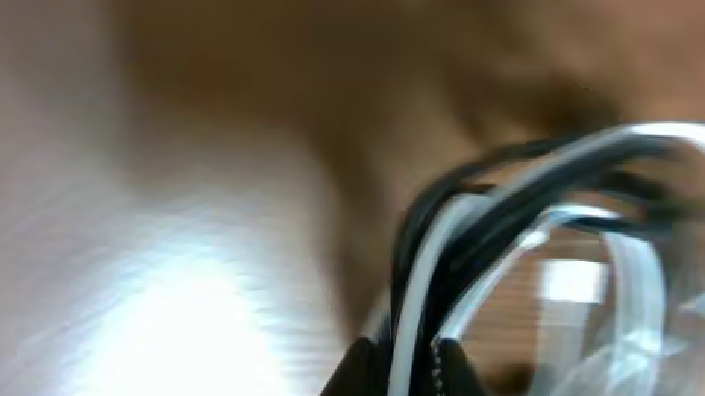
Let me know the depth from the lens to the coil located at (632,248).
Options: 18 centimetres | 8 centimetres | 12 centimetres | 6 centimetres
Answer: 18 centimetres
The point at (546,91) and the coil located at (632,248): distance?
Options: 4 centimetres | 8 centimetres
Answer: 8 centimetres
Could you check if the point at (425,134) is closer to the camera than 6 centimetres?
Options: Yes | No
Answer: No
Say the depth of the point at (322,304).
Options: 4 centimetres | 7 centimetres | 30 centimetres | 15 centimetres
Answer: 15 centimetres
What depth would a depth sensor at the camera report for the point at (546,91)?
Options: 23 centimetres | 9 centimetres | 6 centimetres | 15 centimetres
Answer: 15 centimetres
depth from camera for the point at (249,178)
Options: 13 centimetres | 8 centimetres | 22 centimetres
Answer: 13 centimetres
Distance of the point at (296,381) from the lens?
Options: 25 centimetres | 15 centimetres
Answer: 15 centimetres
